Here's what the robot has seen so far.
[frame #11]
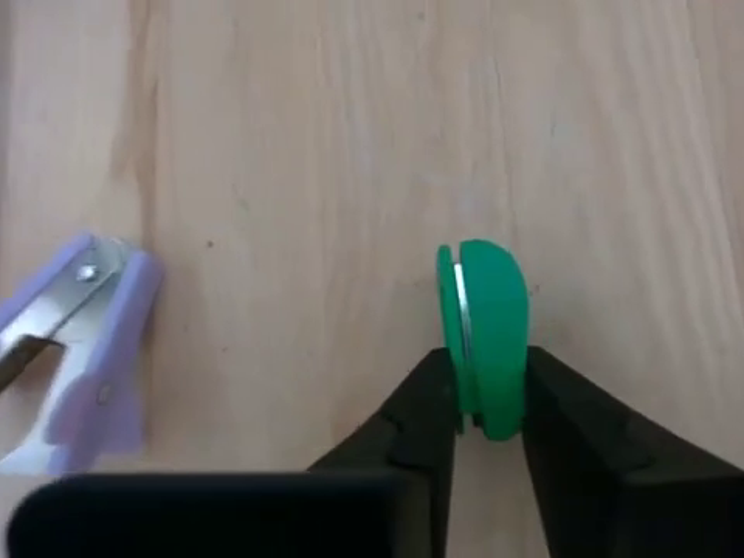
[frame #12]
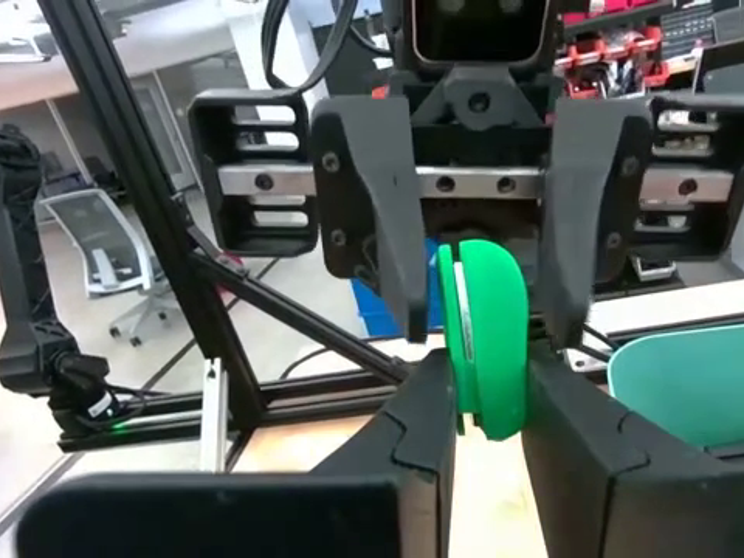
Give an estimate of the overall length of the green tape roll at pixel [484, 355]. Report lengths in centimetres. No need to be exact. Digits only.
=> 4
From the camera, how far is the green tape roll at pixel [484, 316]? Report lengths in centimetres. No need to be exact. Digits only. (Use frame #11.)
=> 9
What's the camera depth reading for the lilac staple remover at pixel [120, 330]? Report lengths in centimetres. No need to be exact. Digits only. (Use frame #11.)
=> 12
